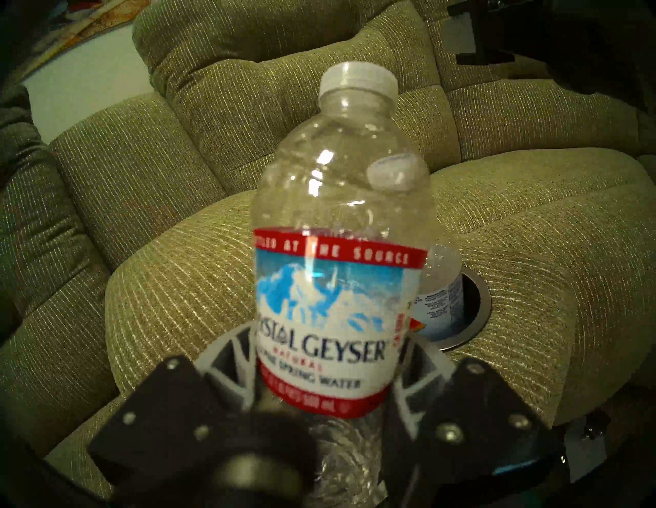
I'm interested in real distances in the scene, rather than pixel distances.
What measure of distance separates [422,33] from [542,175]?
0.473m

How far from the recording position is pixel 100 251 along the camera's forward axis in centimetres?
42.1

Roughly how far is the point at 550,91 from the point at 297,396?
0.870 metres

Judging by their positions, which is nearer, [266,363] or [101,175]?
[266,363]

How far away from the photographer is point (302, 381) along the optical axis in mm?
72

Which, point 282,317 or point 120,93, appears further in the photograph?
point 120,93

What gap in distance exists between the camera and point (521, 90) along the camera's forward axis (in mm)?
542

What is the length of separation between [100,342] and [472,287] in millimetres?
504

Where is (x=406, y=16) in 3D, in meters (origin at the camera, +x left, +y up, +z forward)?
(-0.206, 0.611, 0.533)

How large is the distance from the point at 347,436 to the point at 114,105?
0.756 meters

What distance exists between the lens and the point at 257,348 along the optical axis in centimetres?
8.4

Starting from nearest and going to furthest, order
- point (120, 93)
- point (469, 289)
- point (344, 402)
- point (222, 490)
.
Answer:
point (222, 490), point (344, 402), point (469, 289), point (120, 93)

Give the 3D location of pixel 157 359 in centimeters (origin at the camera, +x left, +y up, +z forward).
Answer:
(12.0, -7.6, 16.0)

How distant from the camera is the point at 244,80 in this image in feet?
1.541

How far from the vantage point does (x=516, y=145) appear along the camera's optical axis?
594 mm

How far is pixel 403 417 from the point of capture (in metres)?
0.066

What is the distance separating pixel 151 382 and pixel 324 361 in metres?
0.051

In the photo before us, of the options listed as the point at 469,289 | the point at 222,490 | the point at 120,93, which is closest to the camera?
the point at 222,490

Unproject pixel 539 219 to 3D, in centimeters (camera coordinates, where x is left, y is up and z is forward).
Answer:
(-30.5, 4.7, 31.8)

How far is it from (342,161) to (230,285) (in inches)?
5.88

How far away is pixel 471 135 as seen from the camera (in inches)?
25.14

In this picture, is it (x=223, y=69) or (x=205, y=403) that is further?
(x=223, y=69)

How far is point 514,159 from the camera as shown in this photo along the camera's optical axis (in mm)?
538
